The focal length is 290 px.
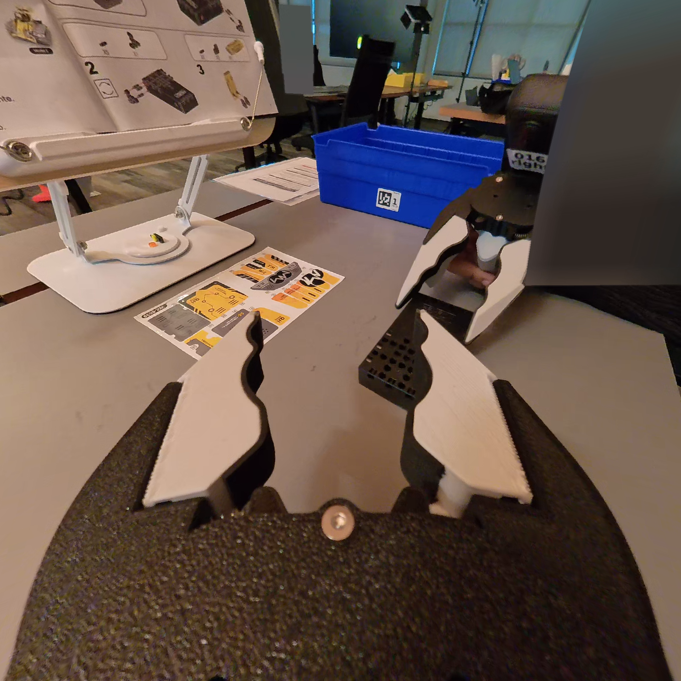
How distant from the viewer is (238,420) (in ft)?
0.250

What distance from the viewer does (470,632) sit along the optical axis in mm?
40

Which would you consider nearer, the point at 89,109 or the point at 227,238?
the point at 89,109

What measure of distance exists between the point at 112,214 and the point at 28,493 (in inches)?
17.15

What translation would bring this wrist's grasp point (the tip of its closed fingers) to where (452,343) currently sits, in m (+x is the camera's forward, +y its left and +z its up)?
(-0.045, -0.042, -0.016)

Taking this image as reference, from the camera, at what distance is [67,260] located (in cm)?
34.3

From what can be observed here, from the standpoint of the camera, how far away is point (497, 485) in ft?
0.204

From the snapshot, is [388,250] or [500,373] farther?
[388,250]

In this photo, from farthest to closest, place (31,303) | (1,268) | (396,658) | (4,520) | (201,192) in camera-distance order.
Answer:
(201,192) > (1,268) > (31,303) > (4,520) > (396,658)

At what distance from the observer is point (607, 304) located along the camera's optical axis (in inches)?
13.01

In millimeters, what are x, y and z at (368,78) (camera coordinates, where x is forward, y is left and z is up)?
(1821, -177, 1670)

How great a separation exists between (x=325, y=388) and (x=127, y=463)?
17.5cm

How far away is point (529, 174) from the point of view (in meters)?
0.256

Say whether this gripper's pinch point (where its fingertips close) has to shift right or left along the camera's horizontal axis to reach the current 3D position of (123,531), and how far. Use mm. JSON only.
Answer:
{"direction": "left", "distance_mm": 41}

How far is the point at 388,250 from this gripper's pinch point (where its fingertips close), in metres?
0.299

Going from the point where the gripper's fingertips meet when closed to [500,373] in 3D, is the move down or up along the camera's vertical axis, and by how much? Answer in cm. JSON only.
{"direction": "down", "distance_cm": 4.4}

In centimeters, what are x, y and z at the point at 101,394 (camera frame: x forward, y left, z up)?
(22.0, 18.4, -4.2)

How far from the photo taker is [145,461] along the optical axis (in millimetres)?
66

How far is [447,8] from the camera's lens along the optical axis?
482.8 centimetres

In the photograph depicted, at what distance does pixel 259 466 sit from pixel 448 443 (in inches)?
1.86

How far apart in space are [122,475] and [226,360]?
1.68 inches

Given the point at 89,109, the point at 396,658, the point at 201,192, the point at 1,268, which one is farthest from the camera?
the point at 201,192

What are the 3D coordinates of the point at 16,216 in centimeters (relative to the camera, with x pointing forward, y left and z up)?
(196.1, 222.1, 85.1)

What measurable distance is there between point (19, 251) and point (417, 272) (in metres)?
0.486

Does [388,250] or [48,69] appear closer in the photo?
[48,69]

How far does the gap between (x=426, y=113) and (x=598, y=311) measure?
5877 mm

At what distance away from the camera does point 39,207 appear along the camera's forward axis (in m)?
2.082
